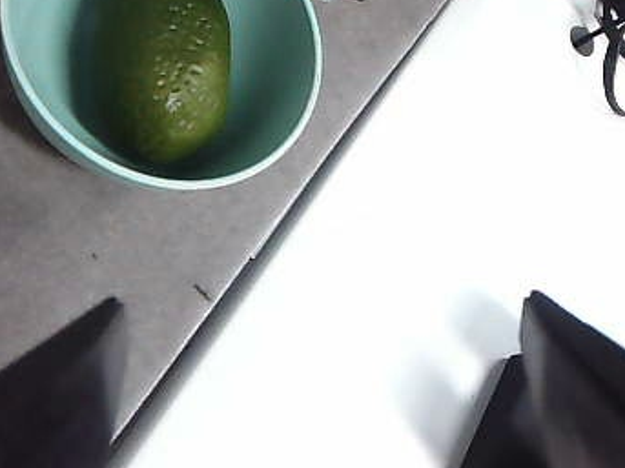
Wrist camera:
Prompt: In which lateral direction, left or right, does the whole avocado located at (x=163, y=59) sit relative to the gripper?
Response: Left.

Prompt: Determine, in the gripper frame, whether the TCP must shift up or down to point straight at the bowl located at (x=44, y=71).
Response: Down.

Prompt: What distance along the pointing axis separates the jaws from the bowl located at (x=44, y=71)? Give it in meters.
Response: 0.200 m.

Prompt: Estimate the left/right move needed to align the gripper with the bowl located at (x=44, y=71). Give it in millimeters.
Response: 110 mm to the left.

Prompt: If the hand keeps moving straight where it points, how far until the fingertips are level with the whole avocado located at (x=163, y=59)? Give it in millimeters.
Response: 179 mm.

